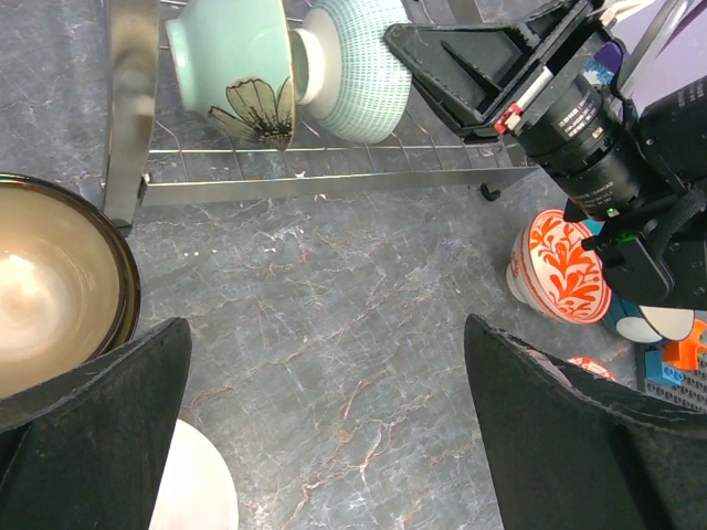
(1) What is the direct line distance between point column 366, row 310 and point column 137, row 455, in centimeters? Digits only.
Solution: 30.2
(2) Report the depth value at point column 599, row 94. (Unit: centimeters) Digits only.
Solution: 31.1
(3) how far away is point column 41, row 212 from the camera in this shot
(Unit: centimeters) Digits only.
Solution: 23.7
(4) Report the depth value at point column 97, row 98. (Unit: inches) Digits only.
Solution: 13.4
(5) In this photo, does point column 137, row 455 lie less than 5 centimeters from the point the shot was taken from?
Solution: no
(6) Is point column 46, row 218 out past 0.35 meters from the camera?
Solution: no
